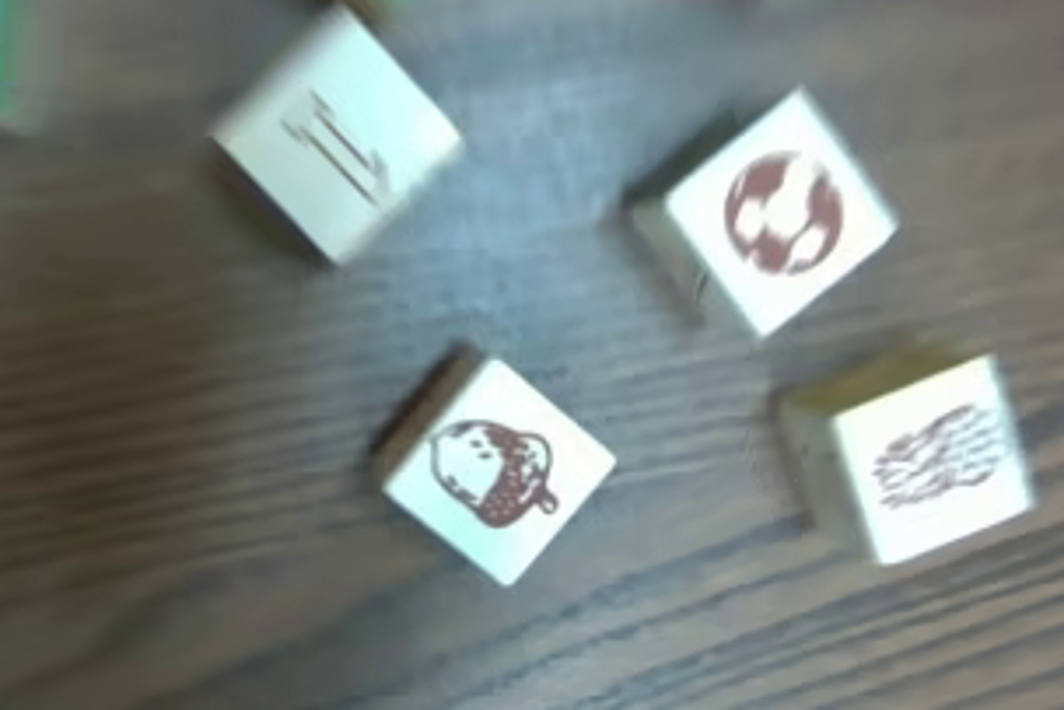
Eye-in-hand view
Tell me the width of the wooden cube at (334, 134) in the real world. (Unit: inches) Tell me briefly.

Probably around 1.2 in.

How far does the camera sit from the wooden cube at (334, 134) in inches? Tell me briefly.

About 7.4 in.

